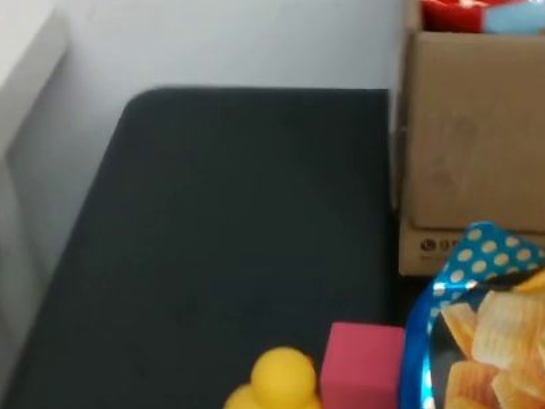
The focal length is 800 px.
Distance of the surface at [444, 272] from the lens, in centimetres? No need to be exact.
30 cm
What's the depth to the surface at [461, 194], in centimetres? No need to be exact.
37 cm
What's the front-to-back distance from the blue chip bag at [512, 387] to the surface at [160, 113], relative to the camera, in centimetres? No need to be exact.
32 cm
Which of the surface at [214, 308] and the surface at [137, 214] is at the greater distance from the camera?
The surface at [137, 214]
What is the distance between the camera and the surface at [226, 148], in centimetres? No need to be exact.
55 cm
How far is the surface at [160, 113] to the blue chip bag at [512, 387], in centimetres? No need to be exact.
38 cm
